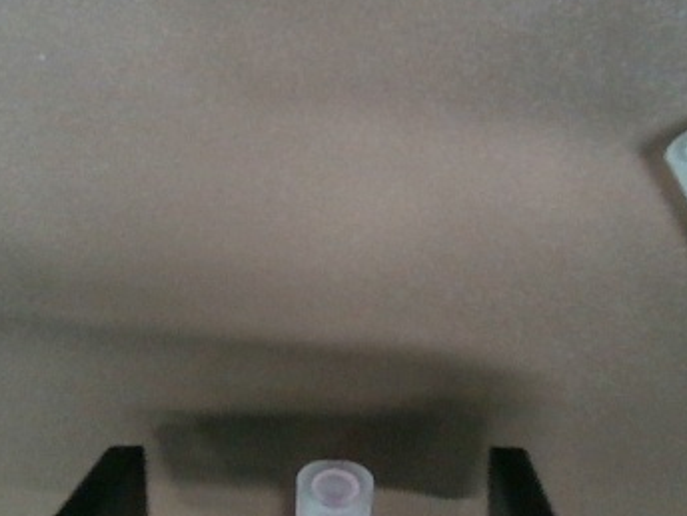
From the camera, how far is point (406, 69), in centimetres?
The camera is 12.7 centimetres from point (406, 69).
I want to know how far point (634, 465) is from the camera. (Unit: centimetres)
Estimated at 16.1 centimetres.
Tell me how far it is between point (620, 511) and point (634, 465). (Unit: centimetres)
Roughly 1.3 centimetres.
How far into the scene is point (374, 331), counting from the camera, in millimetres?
150 millimetres or so.
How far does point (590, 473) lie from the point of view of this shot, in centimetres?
Looks like 16.3 centimetres.
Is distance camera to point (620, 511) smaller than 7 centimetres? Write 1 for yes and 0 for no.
0
